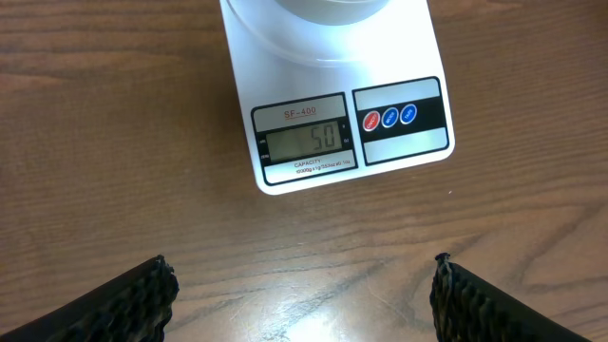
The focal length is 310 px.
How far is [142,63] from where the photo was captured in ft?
0.74

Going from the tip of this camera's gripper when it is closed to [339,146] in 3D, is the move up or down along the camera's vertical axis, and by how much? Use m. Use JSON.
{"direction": "up", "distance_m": 0.051}

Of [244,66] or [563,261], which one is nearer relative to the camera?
[244,66]

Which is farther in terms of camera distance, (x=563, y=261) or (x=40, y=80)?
(x=563, y=261)

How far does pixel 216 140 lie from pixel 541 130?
267 mm

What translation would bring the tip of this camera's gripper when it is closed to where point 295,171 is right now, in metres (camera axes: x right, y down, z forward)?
(-0.006, -0.034, 0.121)

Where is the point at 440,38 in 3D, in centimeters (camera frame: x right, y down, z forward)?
(11.1, -11.0, 25.4)

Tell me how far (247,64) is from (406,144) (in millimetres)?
127

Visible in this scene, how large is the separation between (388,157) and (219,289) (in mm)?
154

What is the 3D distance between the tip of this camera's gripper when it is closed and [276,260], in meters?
0.14

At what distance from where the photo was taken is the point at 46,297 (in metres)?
0.21

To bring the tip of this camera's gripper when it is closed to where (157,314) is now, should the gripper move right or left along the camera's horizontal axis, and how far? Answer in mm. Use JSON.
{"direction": "left", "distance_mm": 43}

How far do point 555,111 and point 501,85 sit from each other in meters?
0.05

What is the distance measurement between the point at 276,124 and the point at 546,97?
0.23m

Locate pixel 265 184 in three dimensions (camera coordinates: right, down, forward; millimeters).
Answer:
(-28, 9, 214)

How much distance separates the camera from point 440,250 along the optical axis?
0.24m

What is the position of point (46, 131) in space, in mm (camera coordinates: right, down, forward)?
(-184, -28, 215)

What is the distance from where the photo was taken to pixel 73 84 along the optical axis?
0.22 metres

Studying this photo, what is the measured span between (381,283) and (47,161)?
0.26m

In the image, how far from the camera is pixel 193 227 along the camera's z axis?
0.22 metres

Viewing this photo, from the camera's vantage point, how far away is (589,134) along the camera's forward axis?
262 millimetres

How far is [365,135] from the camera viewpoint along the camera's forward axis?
0.22m

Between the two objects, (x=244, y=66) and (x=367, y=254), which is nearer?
(x=244, y=66)

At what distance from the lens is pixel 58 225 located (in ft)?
0.69

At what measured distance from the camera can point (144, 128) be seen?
223 mm
